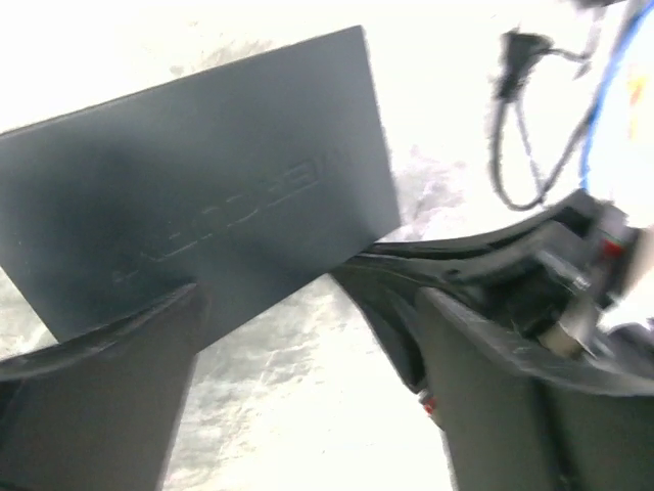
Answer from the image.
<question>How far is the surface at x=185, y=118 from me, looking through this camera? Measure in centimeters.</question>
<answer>13.8 centimeters.</answer>
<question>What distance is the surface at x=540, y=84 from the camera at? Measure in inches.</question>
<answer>It's about 11.8 inches away.</answer>
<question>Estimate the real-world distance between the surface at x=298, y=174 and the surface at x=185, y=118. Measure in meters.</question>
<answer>I'd say 0.051 meters.</answer>
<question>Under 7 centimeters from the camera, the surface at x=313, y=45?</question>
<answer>No.</answer>
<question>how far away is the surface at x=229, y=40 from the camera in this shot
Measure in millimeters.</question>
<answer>166 millimeters or so.</answer>
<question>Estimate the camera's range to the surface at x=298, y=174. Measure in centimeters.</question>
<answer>It's 17.0 centimeters away.</answer>
